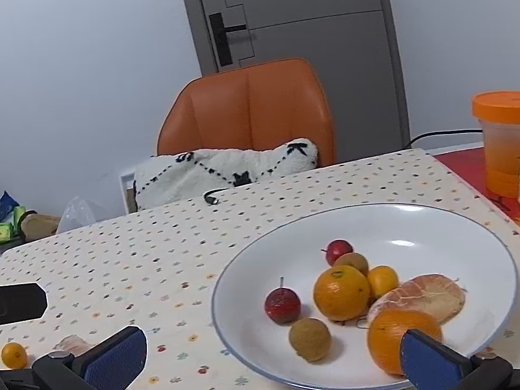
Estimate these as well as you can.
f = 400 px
Operator: Would someone who claims the white plate seen at 418,240 lies left of the image centre be mistaken?
Robot: yes
Operator: If the camera turned toward the small orange fruit seen at 13,353 and badly overshot, from which edge of the view would the small orange fruit seen at 13,353 leave, left or right?
Robot: right
Operator: If the gripper were directly over the stemmed red fruit seen at 281,305 but should be over the small orange fruit seen at 13,353, which way should it shift to correct the error, left or right?
Robot: left
